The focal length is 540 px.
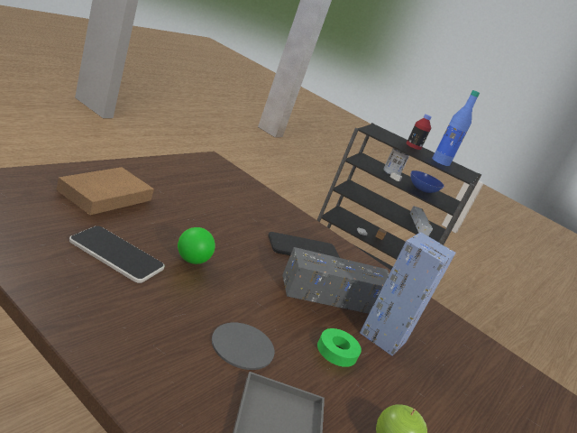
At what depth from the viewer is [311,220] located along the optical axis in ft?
4.36

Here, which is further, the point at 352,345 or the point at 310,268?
the point at 310,268

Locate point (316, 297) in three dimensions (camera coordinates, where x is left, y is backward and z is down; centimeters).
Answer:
(-5.3, -100.6, 15.0)

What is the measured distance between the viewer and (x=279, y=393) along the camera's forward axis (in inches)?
30.23

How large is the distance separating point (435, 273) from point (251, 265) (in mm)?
356

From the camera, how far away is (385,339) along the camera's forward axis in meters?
0.95

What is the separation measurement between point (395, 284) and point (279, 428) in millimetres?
325

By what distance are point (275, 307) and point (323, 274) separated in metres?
0.11

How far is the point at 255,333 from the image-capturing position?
2.842ft

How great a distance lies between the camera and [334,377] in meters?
0.84

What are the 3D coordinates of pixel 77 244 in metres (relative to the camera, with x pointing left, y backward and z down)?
(0.355, -0.908, 0.046)

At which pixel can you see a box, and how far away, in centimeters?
[333,280], 99.3 centimeters

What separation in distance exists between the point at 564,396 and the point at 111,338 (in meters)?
0.83

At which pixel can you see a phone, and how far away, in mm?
[288,242], 1170 mm

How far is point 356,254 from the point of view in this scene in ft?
4.09

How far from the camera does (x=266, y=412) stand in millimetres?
728

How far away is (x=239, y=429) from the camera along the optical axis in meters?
0.69

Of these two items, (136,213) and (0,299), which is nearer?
(0,299)

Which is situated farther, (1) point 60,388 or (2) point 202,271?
(1) point 60,388
